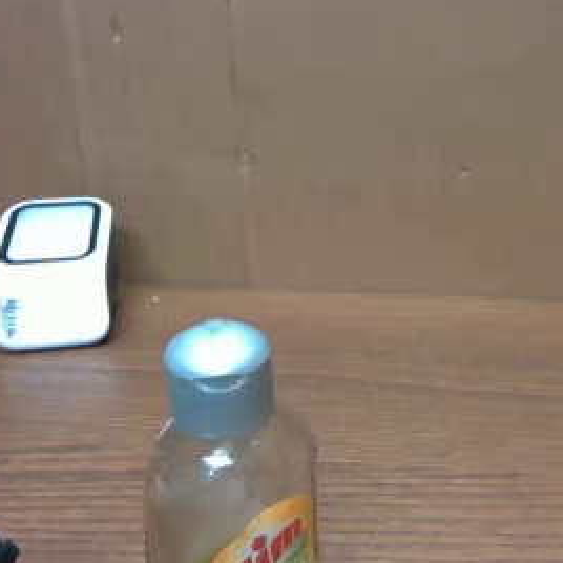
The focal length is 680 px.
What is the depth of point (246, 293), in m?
0.64
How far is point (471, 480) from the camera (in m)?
0.39
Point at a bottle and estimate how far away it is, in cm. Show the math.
Position in the image: (232, 519)
Edges: (146, 515), (312, 506)
Span in pixels = √((312 - 146)² + (515 - 506)²) = 166 px
Physical span ≈ 5.3 cm
Distance from the camera = focal length × physical span / span in pixels = 680 × 5.3 / 166 = 21.7 cm
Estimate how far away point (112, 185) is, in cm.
62.1
